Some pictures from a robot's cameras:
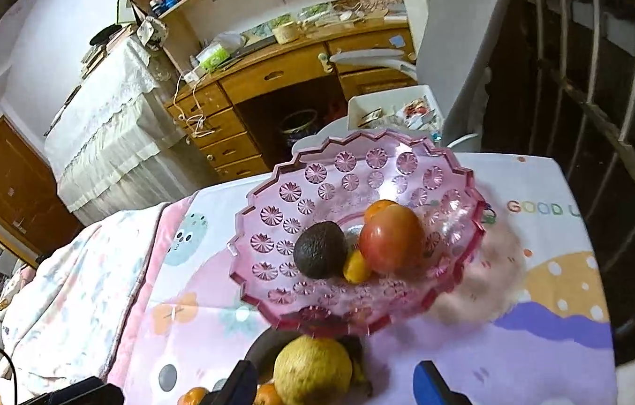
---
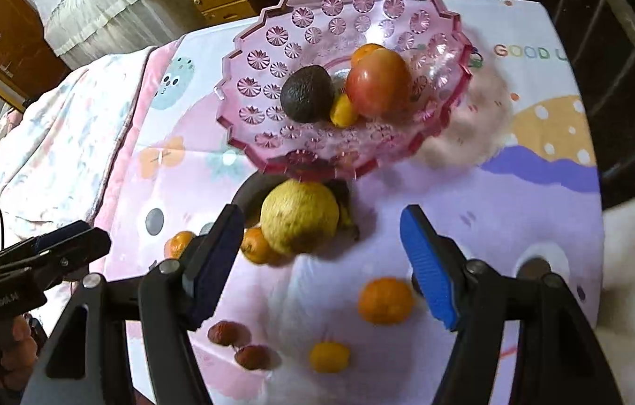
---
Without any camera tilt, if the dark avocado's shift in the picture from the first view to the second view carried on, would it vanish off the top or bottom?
top
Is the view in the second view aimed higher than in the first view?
no
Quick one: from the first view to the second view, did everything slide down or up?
up
